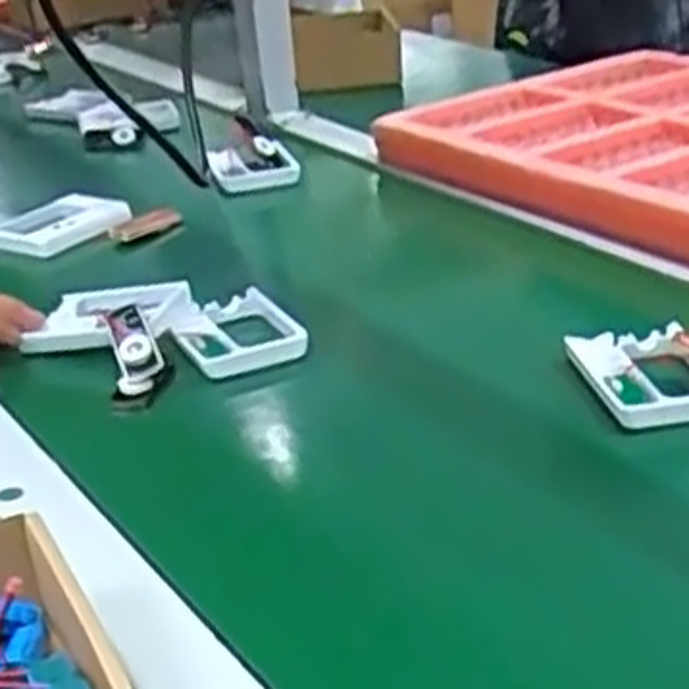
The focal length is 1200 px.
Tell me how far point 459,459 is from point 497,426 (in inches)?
1.52

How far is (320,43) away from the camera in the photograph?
1293 mm

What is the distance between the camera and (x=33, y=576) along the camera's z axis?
0.473m

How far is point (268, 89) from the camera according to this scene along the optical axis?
47.36 inches

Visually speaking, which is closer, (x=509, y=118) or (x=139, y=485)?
(x=139, y=485)

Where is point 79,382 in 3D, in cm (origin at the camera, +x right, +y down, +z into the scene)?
(-15.9, 2.4, 73.2)

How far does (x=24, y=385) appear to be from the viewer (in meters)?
0.731

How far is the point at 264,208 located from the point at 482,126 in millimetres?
199

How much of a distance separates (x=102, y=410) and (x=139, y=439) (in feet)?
0.086

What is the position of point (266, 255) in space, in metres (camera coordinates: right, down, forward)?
(-0.070, -0.078, 1.101)

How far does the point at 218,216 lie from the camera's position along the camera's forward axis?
1045 millimetres

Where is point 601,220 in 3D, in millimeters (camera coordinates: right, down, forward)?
(175, -83, 830)

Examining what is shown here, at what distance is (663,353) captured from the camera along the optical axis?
2.221ft

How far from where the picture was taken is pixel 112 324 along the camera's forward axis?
2.415ft

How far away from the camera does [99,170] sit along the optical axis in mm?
1191

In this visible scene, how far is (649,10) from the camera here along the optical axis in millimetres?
1366

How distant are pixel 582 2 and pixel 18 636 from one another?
3.864ft

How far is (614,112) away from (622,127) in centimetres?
3.7

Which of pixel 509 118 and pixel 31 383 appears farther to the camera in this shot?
pixel 509 118

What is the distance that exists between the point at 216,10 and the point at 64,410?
1.350 meters

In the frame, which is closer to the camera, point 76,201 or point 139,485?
point 139,485
